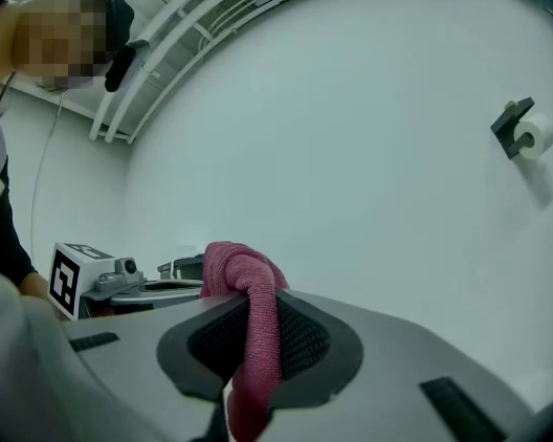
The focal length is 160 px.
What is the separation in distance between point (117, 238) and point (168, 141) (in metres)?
1.02

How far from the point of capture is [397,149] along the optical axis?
0.29 meters

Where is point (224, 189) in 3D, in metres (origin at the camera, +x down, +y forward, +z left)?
(-0.107, 0.505, 0.173)

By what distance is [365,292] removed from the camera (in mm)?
296

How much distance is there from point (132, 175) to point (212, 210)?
1296 mm

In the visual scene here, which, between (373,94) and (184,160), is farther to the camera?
(184,160)

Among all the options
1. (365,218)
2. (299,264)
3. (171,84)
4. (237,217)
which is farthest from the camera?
(171,84)

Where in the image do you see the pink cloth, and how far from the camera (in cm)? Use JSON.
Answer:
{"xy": [259, 340], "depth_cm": 8.0}

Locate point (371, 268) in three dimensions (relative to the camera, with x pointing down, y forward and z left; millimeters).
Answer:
(99, 298, -195)

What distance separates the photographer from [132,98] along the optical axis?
84.7cm

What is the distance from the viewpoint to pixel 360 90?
33.3 cm

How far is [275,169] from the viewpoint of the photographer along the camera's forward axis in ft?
1.39

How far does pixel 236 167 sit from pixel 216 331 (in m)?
0.50

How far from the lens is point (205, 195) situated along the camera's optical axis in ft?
1.79

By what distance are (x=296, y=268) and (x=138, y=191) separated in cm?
126.7

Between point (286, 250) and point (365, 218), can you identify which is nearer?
point (365, 218)

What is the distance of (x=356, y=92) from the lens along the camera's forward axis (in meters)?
0.34

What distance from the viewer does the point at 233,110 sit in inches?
21.59
